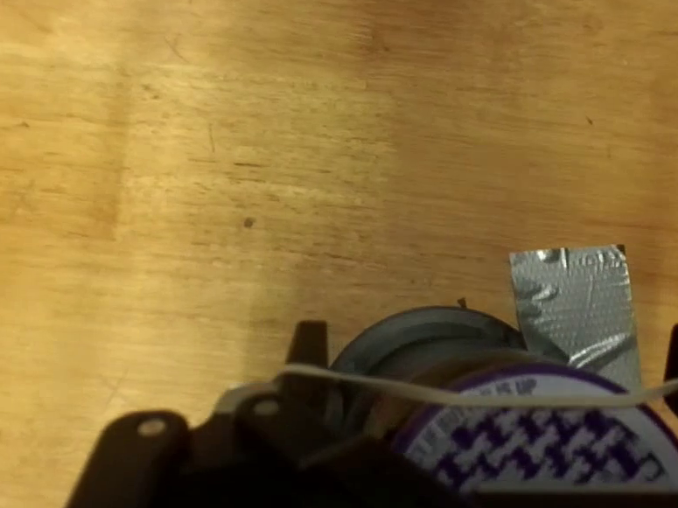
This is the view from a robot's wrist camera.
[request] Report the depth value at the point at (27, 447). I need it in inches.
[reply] 10.1 in
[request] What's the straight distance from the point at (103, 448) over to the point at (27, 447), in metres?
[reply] 0.179 m
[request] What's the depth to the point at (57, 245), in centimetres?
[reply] 26.5 cm
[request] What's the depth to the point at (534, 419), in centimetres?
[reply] 14.0 cm
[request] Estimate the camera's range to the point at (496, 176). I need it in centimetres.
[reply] 26.4 cm
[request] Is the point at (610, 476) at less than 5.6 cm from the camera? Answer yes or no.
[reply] no
